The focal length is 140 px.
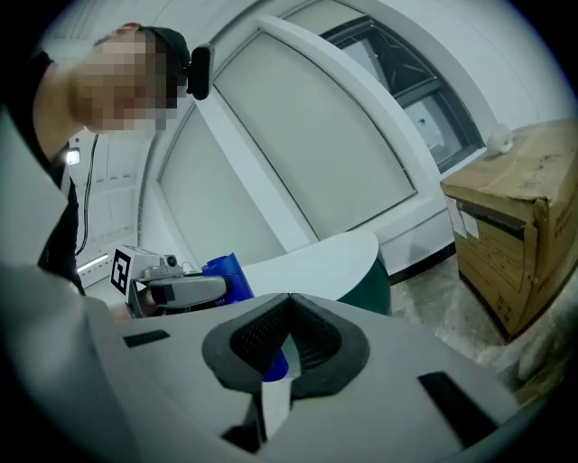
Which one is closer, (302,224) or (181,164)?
(302,224)

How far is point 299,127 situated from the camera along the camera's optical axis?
876 millimetres

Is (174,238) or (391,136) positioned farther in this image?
(174,238)

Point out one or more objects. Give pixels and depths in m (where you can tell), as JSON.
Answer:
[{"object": "bottle", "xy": [230, 272], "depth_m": 0.151}, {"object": "bathtub", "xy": [335, 258]}]

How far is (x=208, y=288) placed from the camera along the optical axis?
0.13 m

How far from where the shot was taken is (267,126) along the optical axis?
3.118ft

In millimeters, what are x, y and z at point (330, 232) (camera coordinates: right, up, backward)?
(312, -36, -1031)

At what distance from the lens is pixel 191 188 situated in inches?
56.29

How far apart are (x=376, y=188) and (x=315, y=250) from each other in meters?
0.59

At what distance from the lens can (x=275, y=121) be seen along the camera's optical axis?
0.92 meters

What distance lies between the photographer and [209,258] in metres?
1.66

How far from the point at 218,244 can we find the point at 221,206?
1.582 feet

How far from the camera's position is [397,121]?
503mm

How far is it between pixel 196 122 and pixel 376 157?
1.87m

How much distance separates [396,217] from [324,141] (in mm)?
688

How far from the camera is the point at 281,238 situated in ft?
3.28

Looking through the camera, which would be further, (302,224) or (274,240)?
(274,240)

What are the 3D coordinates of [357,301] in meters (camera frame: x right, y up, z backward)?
(0.181, -0.200, -0.325)
